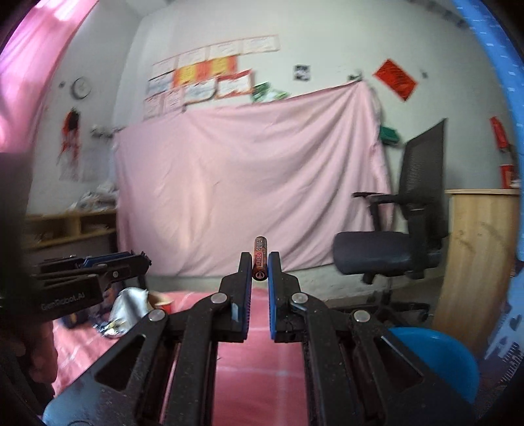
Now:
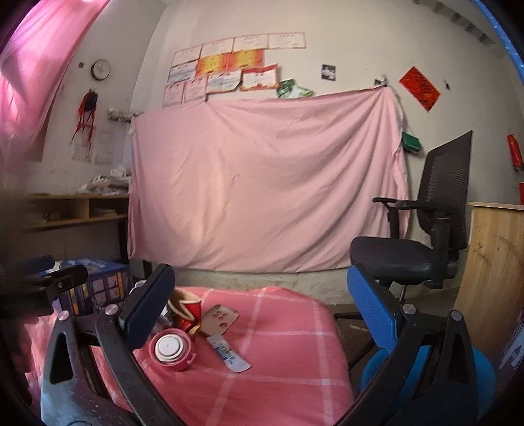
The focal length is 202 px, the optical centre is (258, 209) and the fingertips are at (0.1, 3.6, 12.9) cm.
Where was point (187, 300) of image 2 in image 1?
[160, 302]
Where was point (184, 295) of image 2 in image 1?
[159, 298]
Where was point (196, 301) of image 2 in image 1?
[167, 302]
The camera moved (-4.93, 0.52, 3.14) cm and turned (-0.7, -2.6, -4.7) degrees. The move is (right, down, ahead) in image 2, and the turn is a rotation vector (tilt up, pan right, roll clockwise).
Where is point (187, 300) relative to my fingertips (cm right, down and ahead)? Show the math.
Same point in image 1: (160, 302)
Lens distortion: too large to triangulate
Estimated depth ≈ 22.5 cm
Right of the camera ≈ -9.0 cm
Down from the camera ≈ 11.5 cm
From the fingertips = (right, down, depth) - fingertips = (-9.0, 11.5, 22.5) - (0.1, 3.6, 12.9) = (-9.1, 7.9, 9.6) cm
If I closed now, would that point be between the fingertips? no
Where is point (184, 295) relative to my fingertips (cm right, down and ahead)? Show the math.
Same point in image 1: (159, 298)
Lens distortion: too large to triangulate
Estimated depth ≈ 23.2 cm
Right of the camera ≈ -9.5 cm
Down from the camera ≈ 11.0 cm
From the fingertips = (right, down, depth) - fingertips = (-9.5, 11.0, 23.2) - (0.1, 3.6, 12.9) = (-9.6, 7.4, 10.3) cm
If I closed now, would that point be between the fingertips? no
